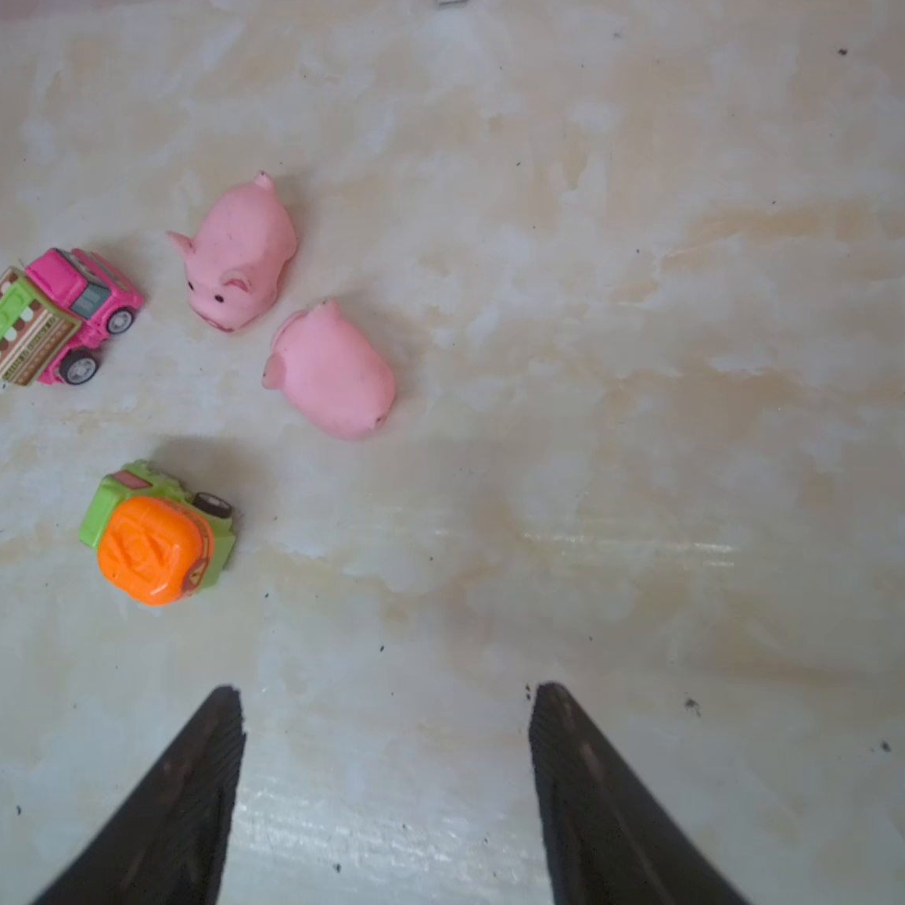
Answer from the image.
### If this image were rotated 180 degrees, which side of the gripper would the pink truck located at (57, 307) be on, left or right? Answer in JSON.
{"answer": "right"}

### From the camera's view, if the gripper moved a little leftward, would the space between it and the pink truck get smaller or larger? Answer in JSON.
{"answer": "smaller"}

